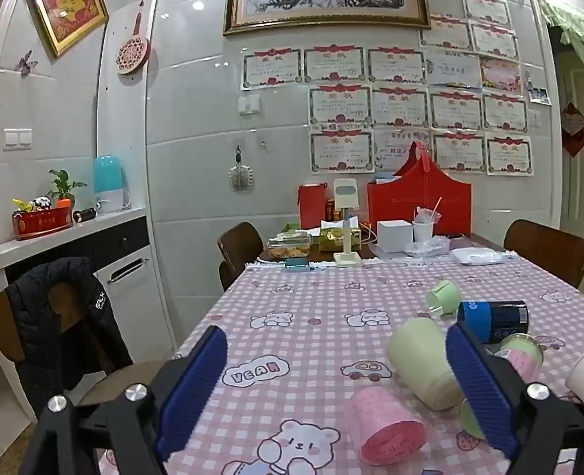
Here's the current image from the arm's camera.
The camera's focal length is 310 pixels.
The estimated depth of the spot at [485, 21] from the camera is 104.6 cm.
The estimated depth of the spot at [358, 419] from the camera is 24.8 cm.
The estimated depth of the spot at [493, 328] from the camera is 36.7 cm.
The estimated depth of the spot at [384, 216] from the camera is 114.3 cm.
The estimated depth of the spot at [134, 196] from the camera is 144.6 cm.
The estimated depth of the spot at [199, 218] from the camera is 145.2 cm.
